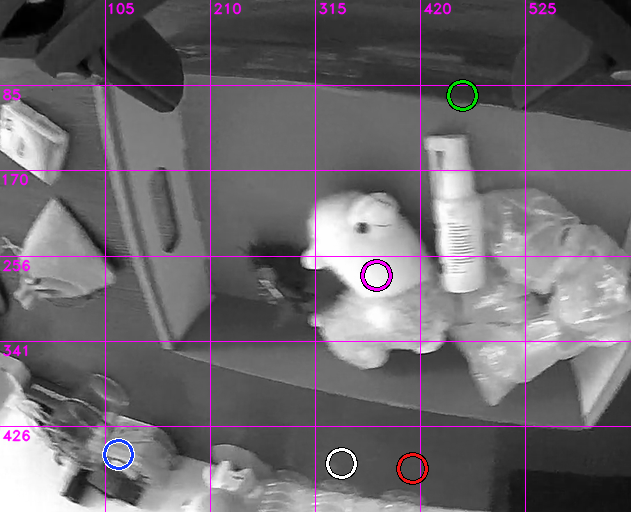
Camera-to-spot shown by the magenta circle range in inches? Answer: Around 12.6 in.
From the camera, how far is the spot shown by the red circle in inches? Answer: Around 22.0 in.
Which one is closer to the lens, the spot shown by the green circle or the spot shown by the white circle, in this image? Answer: The spot shown by the green circle.
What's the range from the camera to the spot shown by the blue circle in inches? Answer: Around 25.1 in.
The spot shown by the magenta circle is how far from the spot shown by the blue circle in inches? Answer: Around 20.2 in.
